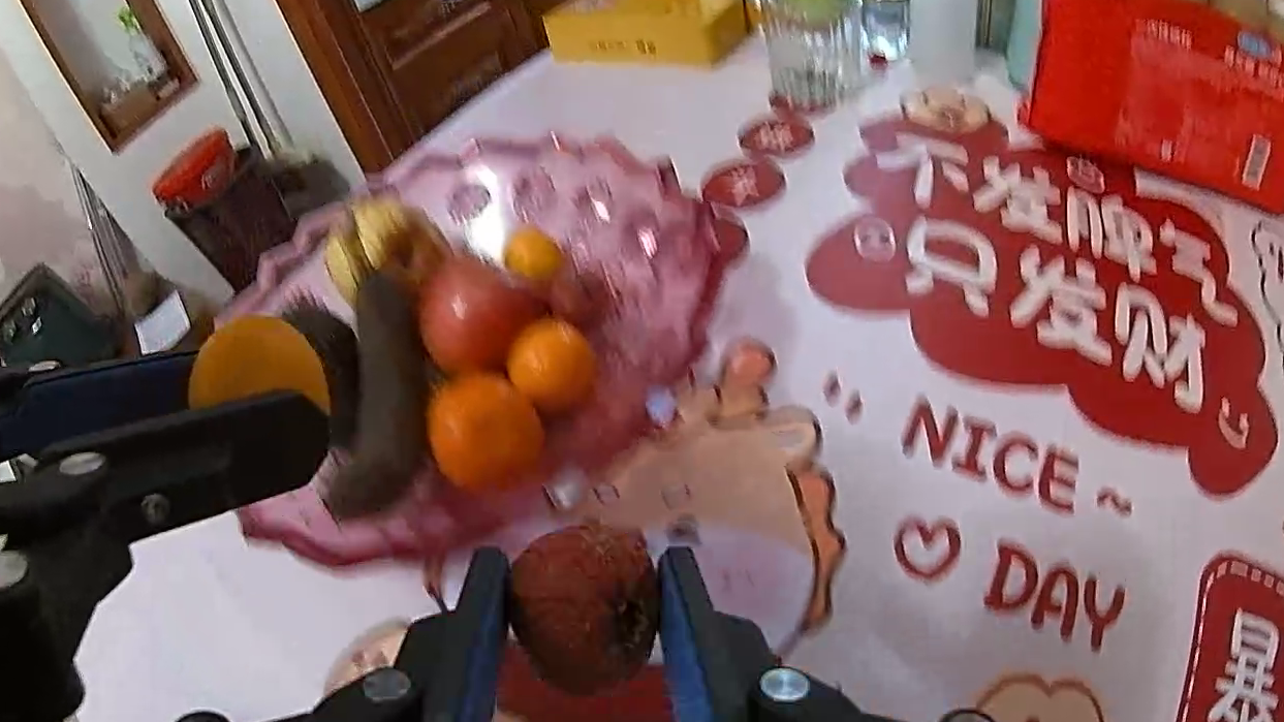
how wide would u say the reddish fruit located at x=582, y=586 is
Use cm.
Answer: 2.7
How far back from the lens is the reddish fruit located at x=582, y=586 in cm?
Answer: 10.5
